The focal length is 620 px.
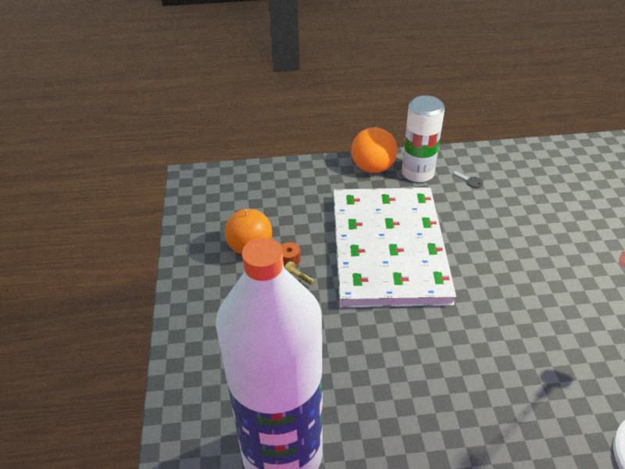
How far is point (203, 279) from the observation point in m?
0.863

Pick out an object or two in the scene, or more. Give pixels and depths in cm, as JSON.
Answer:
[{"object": "key", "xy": [471, 180], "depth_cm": 100.4}, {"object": "bolt", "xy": [293, 270], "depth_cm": 85.5}, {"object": "book", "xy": [390, 249], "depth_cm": 87.4}]

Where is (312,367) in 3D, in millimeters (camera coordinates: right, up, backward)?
(0, -113, -526)

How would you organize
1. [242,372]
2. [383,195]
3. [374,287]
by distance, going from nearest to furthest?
[242,372] < [374,287] < [383,195]

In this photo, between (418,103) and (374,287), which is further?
(418,103)

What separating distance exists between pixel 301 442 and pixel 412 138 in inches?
20.67

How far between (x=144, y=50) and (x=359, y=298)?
225.7 cm

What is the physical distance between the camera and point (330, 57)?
265.7cm

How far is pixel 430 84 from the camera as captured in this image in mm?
2489

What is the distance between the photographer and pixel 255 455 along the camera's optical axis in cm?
60.5

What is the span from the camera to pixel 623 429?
26.66 inches

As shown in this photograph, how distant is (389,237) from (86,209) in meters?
1.363

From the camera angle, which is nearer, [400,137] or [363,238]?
[363,238]

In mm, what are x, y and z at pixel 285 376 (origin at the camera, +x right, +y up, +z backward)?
(-22, -115, -505)

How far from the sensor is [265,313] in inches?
18.71

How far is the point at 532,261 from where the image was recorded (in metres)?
0.878

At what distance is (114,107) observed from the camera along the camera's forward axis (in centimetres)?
239.9

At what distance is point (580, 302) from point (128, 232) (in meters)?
1.412
